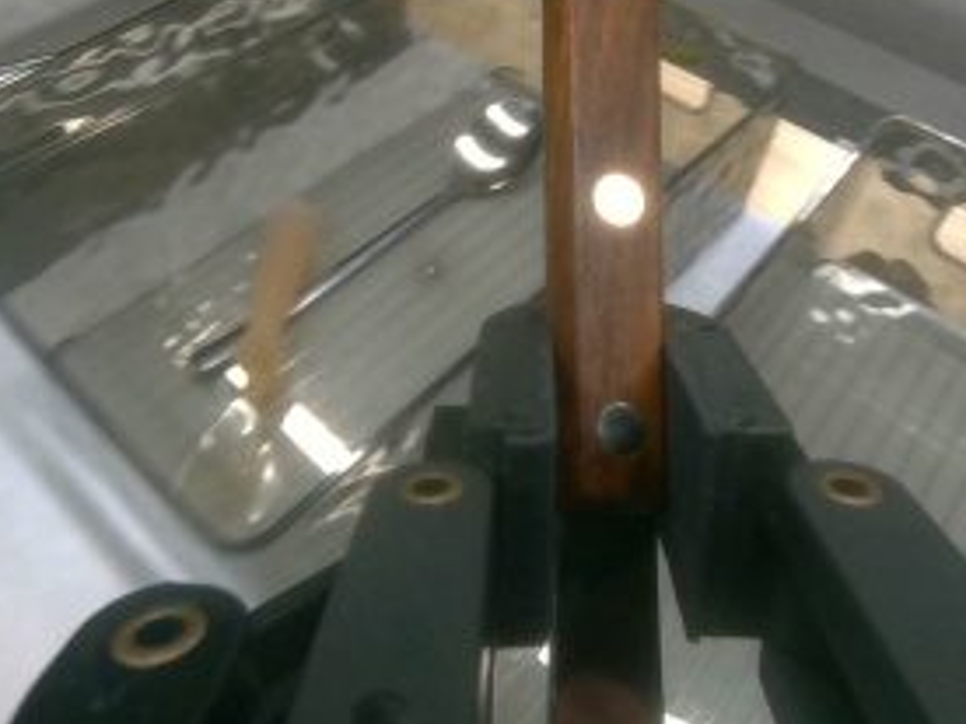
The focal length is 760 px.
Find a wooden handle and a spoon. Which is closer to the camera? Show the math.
Wooden handle: at (600, 5), depth ≈ 9.1 cm
Spoon: at (498, 141), depth ≈ 33.2 cm
Compare the depths: 9.1 < 33.2
Closer to the camera: wooden handle
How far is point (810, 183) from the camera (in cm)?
36.6
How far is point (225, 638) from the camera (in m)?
0.055
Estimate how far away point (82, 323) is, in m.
0.288
